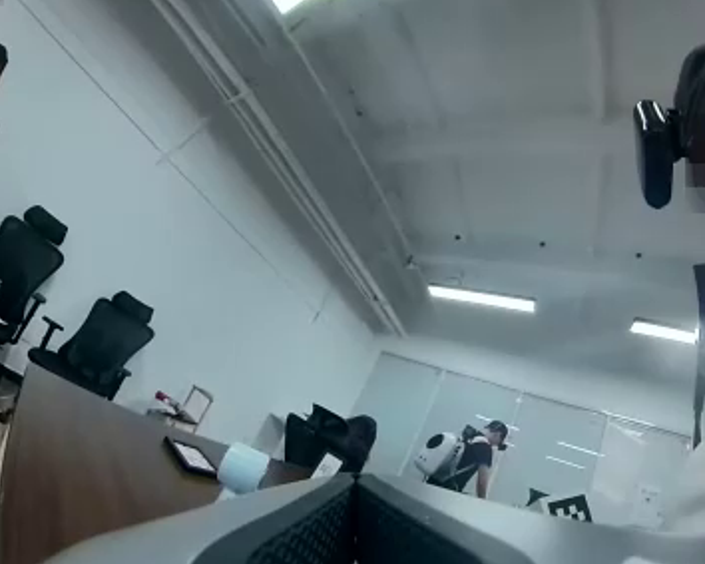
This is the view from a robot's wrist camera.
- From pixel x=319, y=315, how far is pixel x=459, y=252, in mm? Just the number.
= 2065
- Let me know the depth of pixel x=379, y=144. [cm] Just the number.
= 329.7
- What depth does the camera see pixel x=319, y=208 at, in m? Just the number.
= 2.967
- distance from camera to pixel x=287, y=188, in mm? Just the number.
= 2924
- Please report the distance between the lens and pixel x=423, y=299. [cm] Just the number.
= 487.4
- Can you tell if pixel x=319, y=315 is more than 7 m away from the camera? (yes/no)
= no
